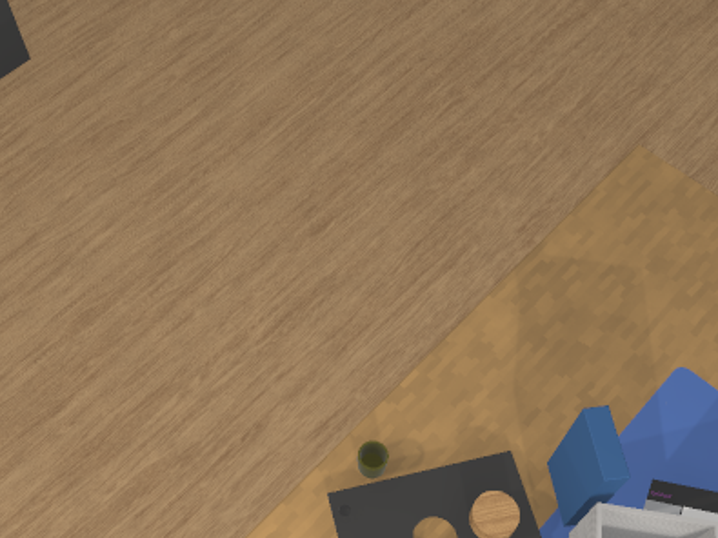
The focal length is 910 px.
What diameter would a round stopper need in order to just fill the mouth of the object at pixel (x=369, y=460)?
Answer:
Roughly 1 in.
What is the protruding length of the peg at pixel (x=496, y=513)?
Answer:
Roughly 1 in.
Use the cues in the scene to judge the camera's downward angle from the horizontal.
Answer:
Roughly 59 deg.
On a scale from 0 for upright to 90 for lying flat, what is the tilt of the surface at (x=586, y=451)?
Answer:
Roughly 1 deg.
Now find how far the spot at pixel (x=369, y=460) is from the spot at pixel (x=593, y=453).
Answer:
Roughly 10 in.
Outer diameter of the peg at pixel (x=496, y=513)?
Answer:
Roughly 2 in.
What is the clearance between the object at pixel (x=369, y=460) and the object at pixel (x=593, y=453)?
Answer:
Roughly 7 in.
